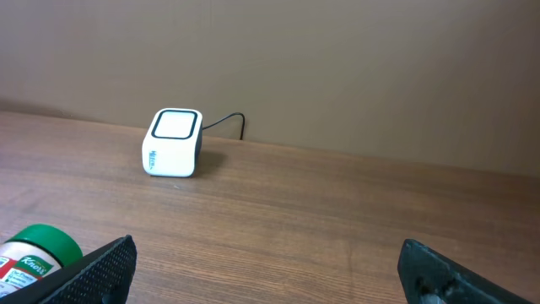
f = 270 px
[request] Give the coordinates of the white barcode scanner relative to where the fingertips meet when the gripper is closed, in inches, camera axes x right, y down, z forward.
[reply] -6.4, -2.2, 14.8
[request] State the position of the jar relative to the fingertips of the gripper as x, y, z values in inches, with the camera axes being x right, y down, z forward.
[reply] -8.0, 2.1, 5.9
